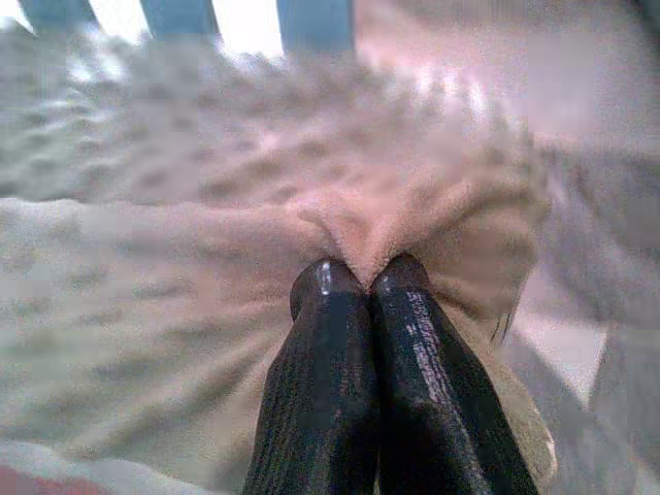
camera depth of the surface at (149, 369) ... 99 mm
nearer to lens (the surface at (194, 442) / the surface at (566, 272)) ... The surface at (194, 442)
viewer distance to the surface at (183, 325) ... 106 mm
depth of the surface at (421, 50) ... 875 mm
the surface at (582, 226) depth value ... 629 mm
Distance (the surface at (149, 369), the surface at (582, 226)) ... 678 mm
